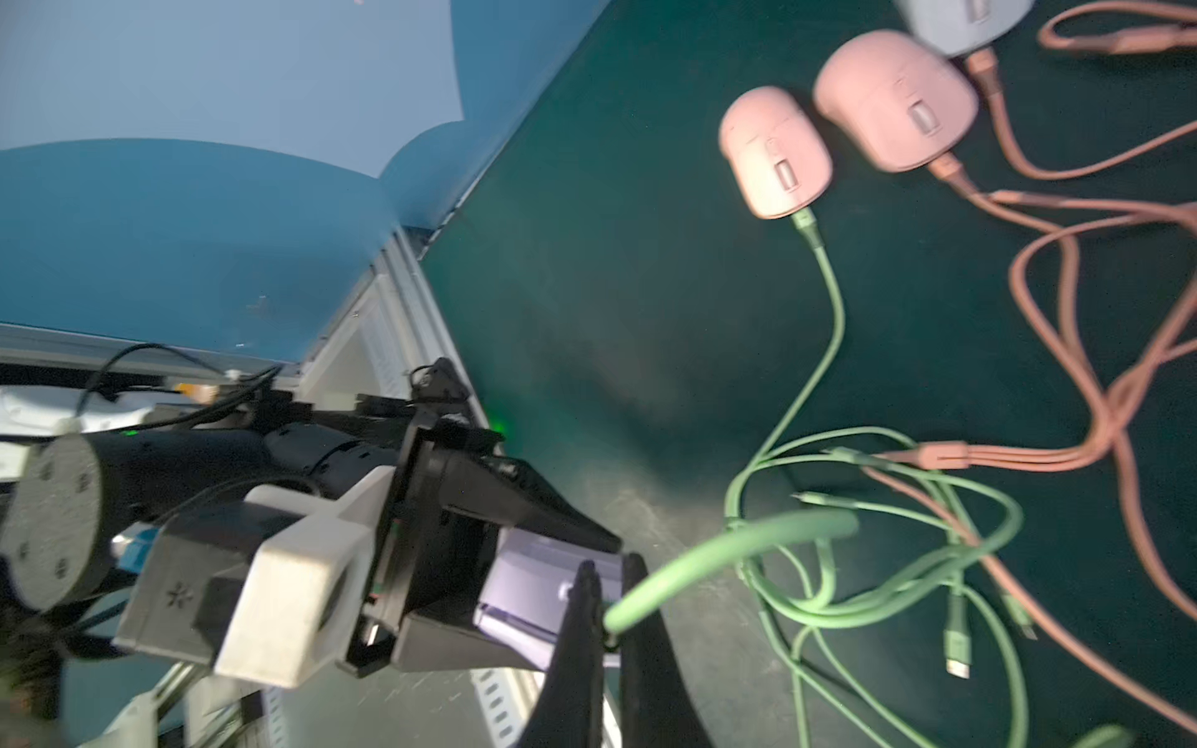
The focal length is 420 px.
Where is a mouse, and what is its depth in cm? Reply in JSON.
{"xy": [770, 144], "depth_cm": 30.7}
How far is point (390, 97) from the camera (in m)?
0.471
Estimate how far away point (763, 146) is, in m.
0.309
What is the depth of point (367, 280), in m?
0.603
